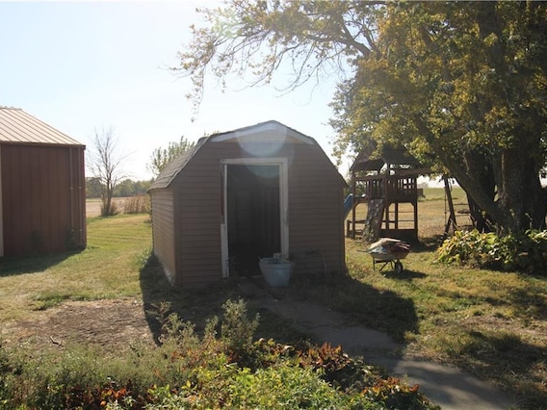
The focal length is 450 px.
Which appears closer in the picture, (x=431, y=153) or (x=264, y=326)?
(x=264, y=326)

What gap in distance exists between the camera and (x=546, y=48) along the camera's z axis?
23.8 ft

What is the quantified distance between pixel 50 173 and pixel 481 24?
45.4 ft

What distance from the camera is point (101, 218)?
3287cm

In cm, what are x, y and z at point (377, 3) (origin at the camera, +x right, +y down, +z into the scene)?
(222, -428, 949)

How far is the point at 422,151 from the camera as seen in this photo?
11914 mm

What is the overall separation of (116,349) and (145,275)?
17.6ft

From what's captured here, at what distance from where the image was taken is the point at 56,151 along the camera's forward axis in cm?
1568

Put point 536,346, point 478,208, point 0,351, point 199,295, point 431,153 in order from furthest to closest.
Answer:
point 478,208 → point 431,153 → point 199,295 → point 536,346 → point 0,351

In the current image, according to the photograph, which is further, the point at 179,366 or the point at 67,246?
the point at 67,246

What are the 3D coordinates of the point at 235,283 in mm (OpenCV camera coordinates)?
(-742, 1530, 8719)

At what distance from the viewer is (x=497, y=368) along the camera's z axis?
177 inches

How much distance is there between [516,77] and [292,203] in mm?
4640

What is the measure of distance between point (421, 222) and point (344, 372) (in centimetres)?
2106

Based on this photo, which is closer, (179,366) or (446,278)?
(179,366)

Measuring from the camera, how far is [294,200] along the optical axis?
9.42 metres

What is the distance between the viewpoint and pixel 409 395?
338 centimetres

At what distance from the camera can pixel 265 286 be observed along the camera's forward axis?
8.79m

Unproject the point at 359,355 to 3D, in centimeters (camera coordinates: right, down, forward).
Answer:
(96, 168, 499)

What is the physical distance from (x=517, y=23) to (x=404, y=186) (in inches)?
360

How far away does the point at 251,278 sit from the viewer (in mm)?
9398

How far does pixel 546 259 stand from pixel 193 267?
24.0ft

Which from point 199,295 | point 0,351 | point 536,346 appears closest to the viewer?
point 0,351
